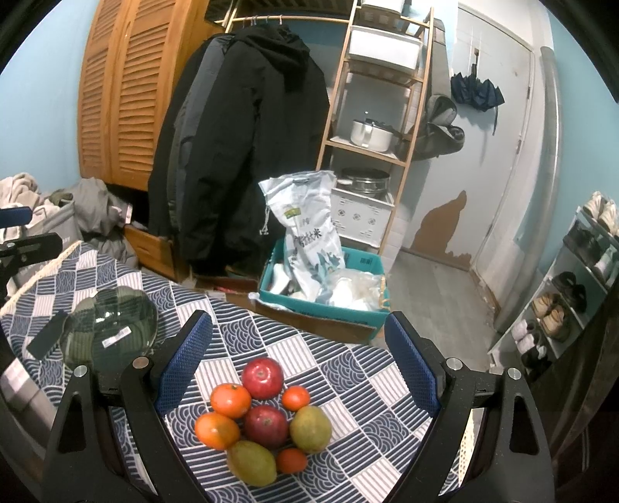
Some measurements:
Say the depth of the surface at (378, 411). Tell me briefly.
Estimated at 34.8 centimetres.
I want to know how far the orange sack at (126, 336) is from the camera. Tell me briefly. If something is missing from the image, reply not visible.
not visible
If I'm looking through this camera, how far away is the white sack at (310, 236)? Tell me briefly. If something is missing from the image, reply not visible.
The depth is 66.8 centimetres.
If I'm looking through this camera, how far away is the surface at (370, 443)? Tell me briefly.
29.2 centimetres, roughly.
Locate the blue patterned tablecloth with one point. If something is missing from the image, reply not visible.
(341, 372)
